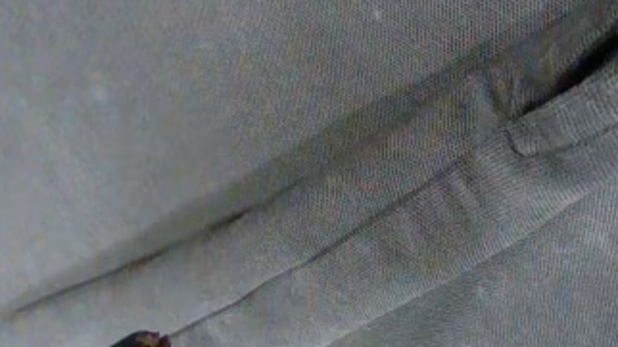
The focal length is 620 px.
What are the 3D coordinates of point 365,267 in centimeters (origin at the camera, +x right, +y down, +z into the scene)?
(1.6, 2.6, 17.3)

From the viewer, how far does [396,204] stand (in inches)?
6.41

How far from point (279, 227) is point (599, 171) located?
9.3 cm

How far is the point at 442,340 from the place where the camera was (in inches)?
6.87

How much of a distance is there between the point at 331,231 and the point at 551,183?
65 millimetres

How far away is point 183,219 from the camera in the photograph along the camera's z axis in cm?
21.1

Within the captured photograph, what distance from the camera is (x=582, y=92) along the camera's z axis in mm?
122

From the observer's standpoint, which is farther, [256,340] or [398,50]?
[256,340]

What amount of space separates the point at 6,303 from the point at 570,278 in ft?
0.790

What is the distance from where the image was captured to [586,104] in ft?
0.404

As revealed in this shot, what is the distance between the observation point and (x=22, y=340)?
0.291 meters

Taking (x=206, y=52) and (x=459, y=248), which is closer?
(x=459, y=248)

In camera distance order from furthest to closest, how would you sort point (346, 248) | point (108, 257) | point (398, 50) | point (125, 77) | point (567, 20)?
1. point (108, 257)
2. point (125, 77)
3. point (346, 248)
4. point (398, 50)
5. point (567, 20)

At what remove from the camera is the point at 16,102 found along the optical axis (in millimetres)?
230

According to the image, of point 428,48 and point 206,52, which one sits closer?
point 428,48

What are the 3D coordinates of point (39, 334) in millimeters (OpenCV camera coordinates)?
(-109, 66, 282)

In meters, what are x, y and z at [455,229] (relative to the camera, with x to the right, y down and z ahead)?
(0.037, 0.014, 0.155)

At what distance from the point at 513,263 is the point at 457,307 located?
0.023 m

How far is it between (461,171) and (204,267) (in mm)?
98

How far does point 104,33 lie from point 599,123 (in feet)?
0.472

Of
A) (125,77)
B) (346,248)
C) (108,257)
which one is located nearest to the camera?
(346,248)

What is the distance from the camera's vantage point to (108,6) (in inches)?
7.46

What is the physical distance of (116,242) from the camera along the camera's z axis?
23.4cm
